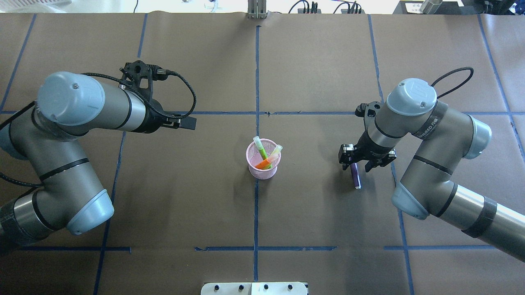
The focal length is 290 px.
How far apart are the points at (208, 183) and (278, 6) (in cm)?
81.1
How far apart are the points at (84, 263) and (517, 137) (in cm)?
128.2
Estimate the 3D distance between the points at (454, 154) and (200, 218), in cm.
61.1
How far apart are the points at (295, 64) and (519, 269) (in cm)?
84.2
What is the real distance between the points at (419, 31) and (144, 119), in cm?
98.5
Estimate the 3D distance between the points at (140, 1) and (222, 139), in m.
0.779
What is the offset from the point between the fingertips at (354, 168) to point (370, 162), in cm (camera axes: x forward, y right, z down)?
-2.6, 3.5, -1.7
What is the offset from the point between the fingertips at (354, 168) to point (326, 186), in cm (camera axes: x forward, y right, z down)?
0.0, -8.1, 5.1
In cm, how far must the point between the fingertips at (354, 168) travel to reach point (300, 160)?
15.5
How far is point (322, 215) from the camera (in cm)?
78.8
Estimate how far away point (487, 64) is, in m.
0.973
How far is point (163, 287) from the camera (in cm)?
71.9
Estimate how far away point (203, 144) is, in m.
0.861
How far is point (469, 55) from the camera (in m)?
0.981
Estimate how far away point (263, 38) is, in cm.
99.8
